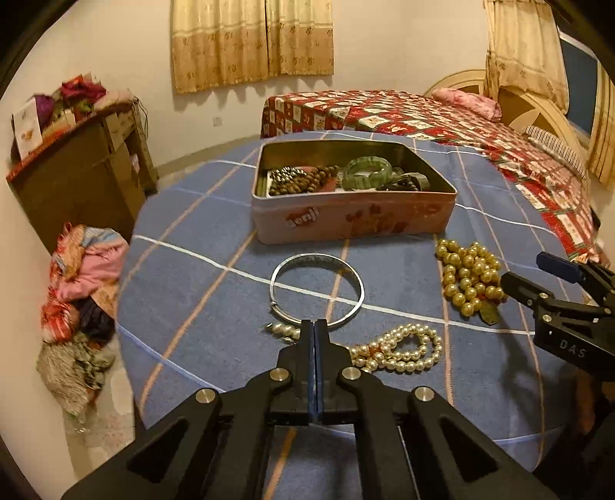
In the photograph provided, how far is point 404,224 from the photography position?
0.21 meters

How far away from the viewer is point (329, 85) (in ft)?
6.38

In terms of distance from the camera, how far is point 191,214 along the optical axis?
0.24m

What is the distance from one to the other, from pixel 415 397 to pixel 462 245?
202mm

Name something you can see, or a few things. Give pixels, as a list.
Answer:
- white pearl strand (400, 348)

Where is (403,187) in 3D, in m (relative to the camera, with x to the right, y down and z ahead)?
(0.108, -0.090, 0.249)

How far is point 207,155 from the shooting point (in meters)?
1.89

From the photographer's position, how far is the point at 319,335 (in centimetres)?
10.7

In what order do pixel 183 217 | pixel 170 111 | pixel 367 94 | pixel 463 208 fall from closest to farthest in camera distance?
pixel 183 217 → pixel 463 208 → pixel 367 94 → pixel 170 111

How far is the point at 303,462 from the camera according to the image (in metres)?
0.09

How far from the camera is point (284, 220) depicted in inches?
7.68

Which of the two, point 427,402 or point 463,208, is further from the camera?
point 463,208

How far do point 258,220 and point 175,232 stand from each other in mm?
99

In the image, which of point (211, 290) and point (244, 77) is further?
point (244, 77)

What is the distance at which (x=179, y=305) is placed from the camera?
0.16 metres

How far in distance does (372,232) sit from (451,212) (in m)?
0.09

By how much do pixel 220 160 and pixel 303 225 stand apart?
0.24 metres

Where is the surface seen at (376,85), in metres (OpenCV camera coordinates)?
(0.790, -2.132, 2.126)
